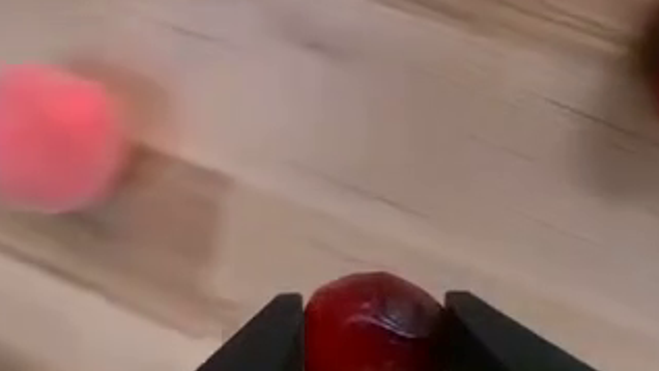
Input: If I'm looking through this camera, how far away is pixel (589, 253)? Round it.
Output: 13cm
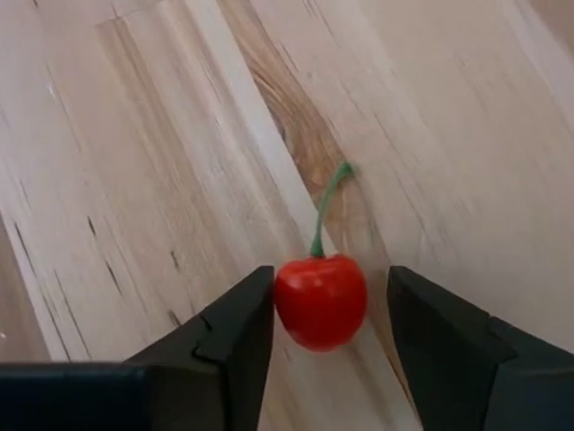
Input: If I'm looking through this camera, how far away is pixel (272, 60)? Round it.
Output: 13cm
